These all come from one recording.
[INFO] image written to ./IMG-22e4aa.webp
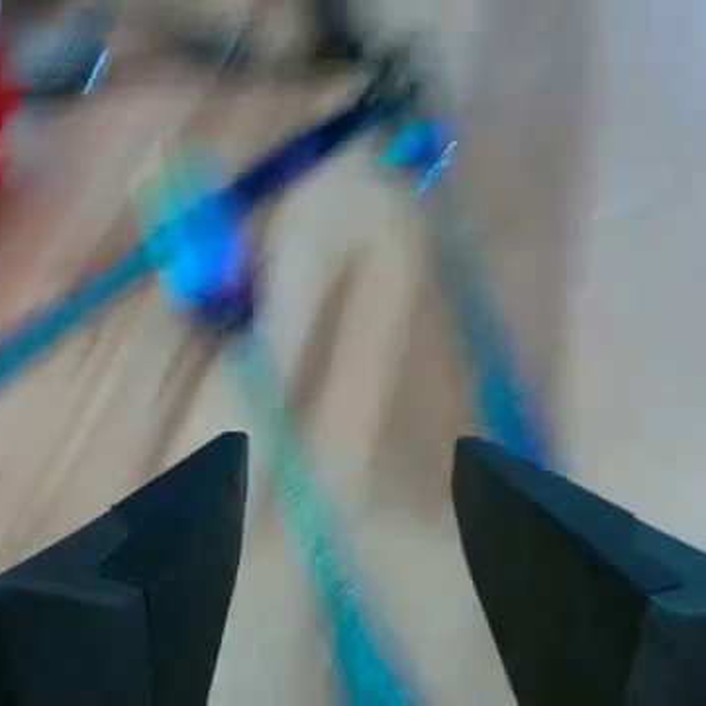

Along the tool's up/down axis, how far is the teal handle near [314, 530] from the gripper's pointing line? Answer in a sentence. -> In the wrist camera image, the vertical offset of the teal handle near [314, 530] from the gripper's pointing line is 3.8 centimetres down.
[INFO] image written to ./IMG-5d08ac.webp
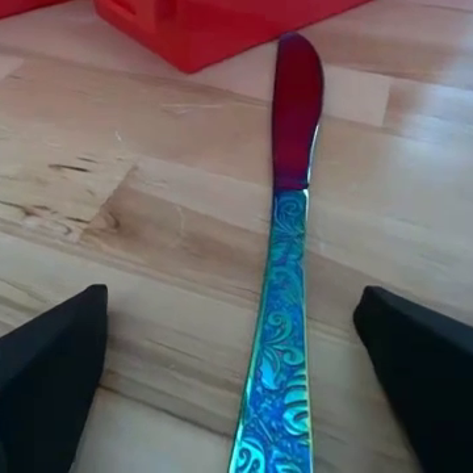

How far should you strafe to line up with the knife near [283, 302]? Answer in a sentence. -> The arm's lateral step to align the jaws with the knife near [283, 302] is 1.1 centimetres to the right.
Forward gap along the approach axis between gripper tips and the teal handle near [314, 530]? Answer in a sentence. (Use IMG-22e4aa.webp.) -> The along-axis distance from the fingertips to the teal handle near [314, 530] works out to 3.6 centimetres.
